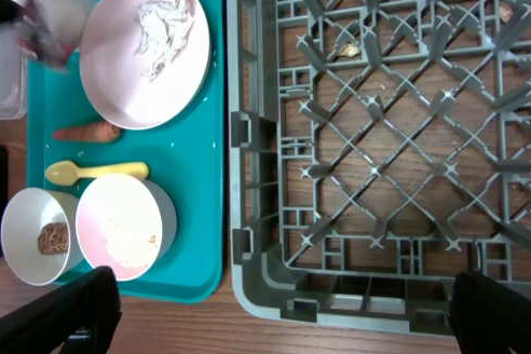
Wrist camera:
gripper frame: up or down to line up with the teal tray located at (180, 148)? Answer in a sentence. In the gripper's frame, pointing straight at the teal tray located at (180, 148) requires the gripper to move down.
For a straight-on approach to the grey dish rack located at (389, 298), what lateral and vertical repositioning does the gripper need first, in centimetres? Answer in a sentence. The in-plane displacement between the gripper axis and the grey dish rack amounts to 8.2 cm right and 14.4 cm down.
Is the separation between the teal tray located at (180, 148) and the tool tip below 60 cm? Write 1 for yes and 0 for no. 1
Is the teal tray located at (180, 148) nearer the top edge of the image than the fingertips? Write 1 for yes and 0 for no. 1.
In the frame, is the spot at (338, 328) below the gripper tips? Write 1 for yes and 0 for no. 1.
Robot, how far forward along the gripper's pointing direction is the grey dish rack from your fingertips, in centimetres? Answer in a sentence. Looking down the gripper's axis, the fingertips are behind the grey dish rack by 13.4 cm.
